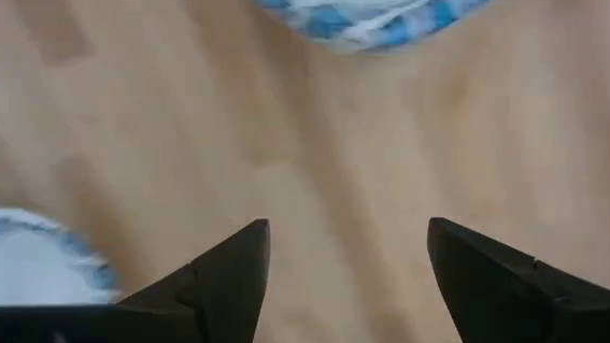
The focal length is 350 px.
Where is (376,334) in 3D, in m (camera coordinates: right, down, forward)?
(0.076, 0.174, 0.368)

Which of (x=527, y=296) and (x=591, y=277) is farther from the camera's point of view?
(x=591, y=277)

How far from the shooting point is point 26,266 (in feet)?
1.097

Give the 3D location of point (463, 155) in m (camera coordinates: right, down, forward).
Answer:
(0.148, -0.015, 0.321)

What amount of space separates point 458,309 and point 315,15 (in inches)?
7.17

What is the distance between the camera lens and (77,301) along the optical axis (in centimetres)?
34.6

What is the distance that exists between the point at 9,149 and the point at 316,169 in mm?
273

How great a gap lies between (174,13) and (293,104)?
0.121 meters

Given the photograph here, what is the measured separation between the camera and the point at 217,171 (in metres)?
0.320

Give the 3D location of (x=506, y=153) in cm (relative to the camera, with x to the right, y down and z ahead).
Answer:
(19.0, -1.7, 32.1)

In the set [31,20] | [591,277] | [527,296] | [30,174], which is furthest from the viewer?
[591,277]

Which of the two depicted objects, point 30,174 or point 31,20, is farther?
point 30,174

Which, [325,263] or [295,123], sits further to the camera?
[325,263]

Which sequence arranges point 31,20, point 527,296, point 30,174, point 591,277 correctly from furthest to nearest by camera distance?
point 591,277, point 30,174, point 31,20, point 527,296

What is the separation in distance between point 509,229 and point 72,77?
0.426 metres

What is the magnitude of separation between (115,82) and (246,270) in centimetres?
28.1

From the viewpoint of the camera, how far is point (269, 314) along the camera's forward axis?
358 millimetres

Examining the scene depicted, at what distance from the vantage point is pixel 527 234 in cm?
34.3

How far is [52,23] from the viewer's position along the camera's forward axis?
28.7 cm

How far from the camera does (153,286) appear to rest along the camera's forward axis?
0.066m

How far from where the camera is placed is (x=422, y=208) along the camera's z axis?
0.333m

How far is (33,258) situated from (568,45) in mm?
526

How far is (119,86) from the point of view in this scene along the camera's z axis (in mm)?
300
